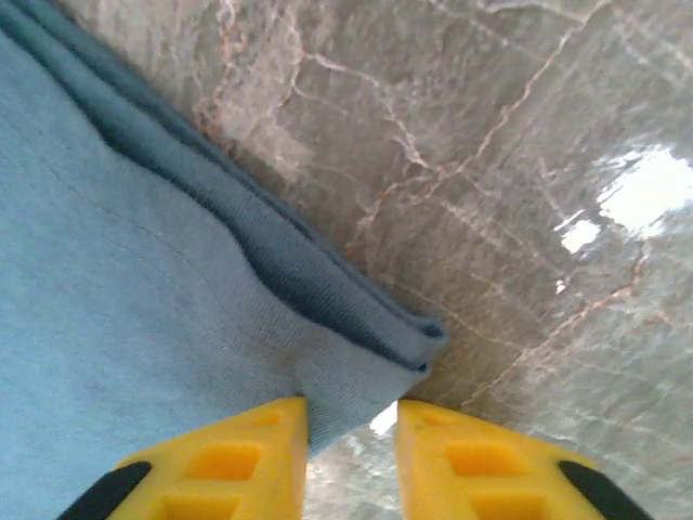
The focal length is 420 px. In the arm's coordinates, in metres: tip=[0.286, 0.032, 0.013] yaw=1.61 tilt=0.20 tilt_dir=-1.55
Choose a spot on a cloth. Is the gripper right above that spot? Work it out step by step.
Cloth: at (171, 302)
Going straight down, the gripper lands at: (352, 415)
Error right in the image ≈ -0.035 m
Error up in the image ≈ 0.029 m
Image right, in the arm's axes = (cos(yaw), sin(yaw)) = (cos(1.61), sin(1.61)) = (-0.039, 0.999)
Image up, in the arm's axes = (-sin(yaw), cos(yaw)) = (-0.999, -0.039)
Move = error right × image right + error up × image up = -0.035 × (-0.039, 0.999) + 0.029 × (-0.999, -0.039) = (-0.028, -0.036) m
Goal = tip + move = (0.286, 0.032) + (-0.028, -0.036) = (0.258, -0.004) m
Length of the move = √((-0.028)² + (-0.036)²) = 0.046 m
Lined up (within 0.02 m)? 0.046 ≥ 0.02, so no
